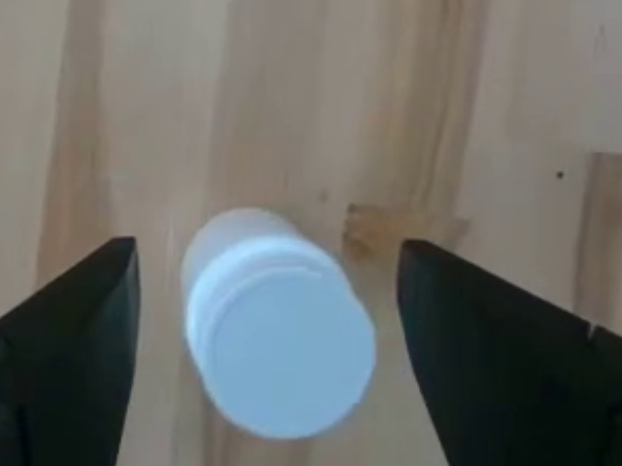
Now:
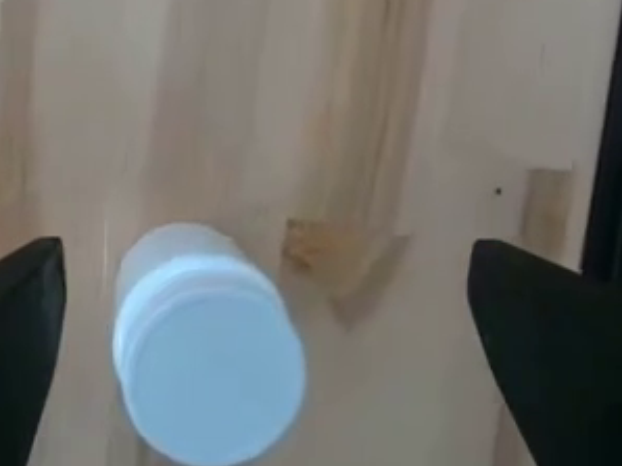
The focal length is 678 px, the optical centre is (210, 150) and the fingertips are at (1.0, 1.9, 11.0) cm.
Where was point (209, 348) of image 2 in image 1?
[280, 326]
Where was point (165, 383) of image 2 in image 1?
[240, 362]
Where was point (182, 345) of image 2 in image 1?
[255, 323]
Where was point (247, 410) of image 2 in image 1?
[318, 382]
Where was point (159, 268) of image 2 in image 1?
[227, 252]
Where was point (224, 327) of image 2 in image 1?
[294, 306]
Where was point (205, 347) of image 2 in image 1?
[277, 325]
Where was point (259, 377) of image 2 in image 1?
[330, 353]
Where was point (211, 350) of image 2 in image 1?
[283, 327]
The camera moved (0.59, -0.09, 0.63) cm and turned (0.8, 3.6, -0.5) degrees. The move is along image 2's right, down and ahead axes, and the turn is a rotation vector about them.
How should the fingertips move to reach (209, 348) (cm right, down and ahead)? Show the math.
Same point in image 1: (280, 326)
Lens distortion: small
Without the rotation = (280, 326) rotated by (-0.8, -3.6, 0.5) degrees = (236, 336)
Shift in x = 236 − 209 = 27 px
Pixels from centre = 236 − 210 = 26 px
Depth = (focal length × move right − pixels from centre × move ahead) ÷ shift = (678 × 0.59 − 26 × 0.63) ÷ 27 = (400.02 − 16.38) ÷ 27 = 383.64 ÷ 27 = 14.2 cm
Right of the camera = (x − centre x) × depth ÷ focal length = (209 − 210) × 14.2 ÷ 678 = 0.0 cm
Down from the camera = (y − centre y) × depth ÷ focal length = (348 − 150) × 14.2 ÷ 678 = 4.1 cm
Offset = (right, down, depth) − fingertips = (0.0, 4.1, 14.2) − (1.0, 1.9, 11.0) = (-1.0, 2.2, 3.2) cm
Would closing now pinch that exact spot? no
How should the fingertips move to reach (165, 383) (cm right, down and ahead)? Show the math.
Same point in image 1: (240, 362)
Lens distortion: small
Without the rotation = (240, 362) rotated by (-0.8, -3.6, 0.5) degrees = (196, 372)
Shift in x = 196 − 165 = 31 px
Pixels from centre = 196 − 210 = -14 px
Depth = (focal length × move right − pixels from centre × move ahead) ÷ shift = (678 × 0.59 − (-14) × 0.63) ÷ 31 = (400.02 − (-8.82)) ÷ 31 = 408.84 ÷ 31 = 13.2 cm
Right of the camera = (x − centre x) × depth ÷ focal length = (165 − 210) × 13.2 ÷ 678 = -0.9 cm
Down from the camera = (y − centre y) × depth ÷ focal length = (383 − 150) × 13.2 ÷ 678 = 4.5 cm
Offset = (right, down, depth) − fingertips = (-0.9, 4.5, 13.2) − (1.0, 1.9, 11.0) = (-1.9, 2.6, 2.2) cm
Would closing now pinch that exact spot? no
